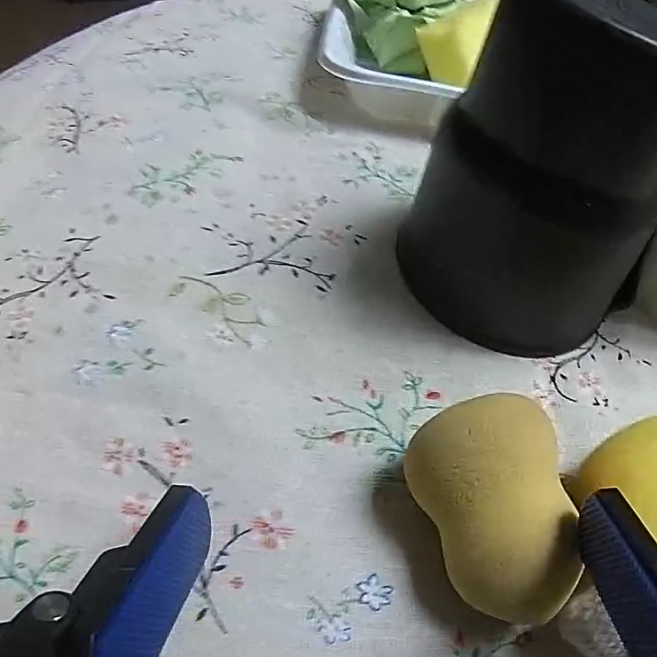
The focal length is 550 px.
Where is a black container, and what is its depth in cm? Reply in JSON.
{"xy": [535, 213], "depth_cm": 14.6}
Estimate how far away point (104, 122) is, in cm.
22.3
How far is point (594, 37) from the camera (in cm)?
10.9
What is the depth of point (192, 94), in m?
0.248
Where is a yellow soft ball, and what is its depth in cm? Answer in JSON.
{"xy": [481, 469], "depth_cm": 12.0}
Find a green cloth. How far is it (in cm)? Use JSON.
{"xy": [387, 1], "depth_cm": 27.4}
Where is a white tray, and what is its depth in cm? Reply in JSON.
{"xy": [402, 100], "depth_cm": 23.8}
